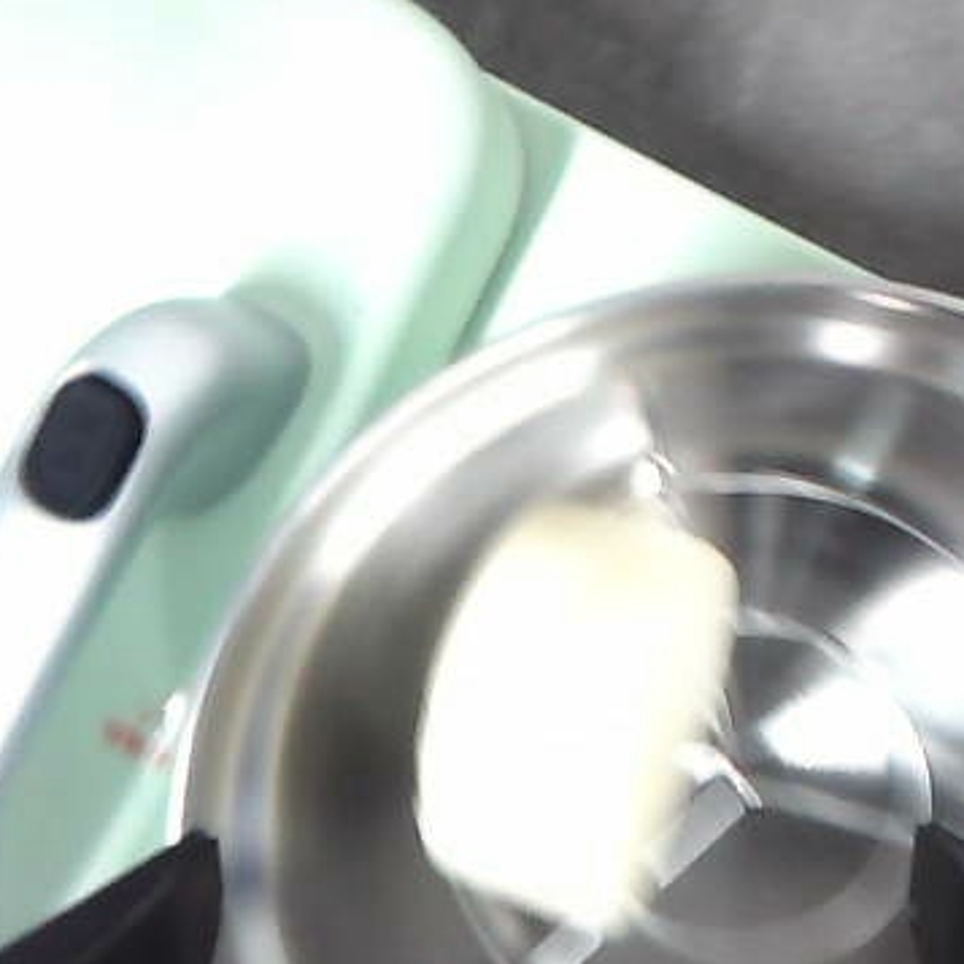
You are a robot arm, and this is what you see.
- Approach-axis distance from fingertips to the smooth plain bun, please. Use cm. Return JSON.
- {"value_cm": 5.3}
- remaining gripper advance to the steamer (cm)? Return JSON.
- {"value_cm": 7.3}
- Does reaching the steamer mean moving the hand left or right? Return JSON.
- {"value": "right"}
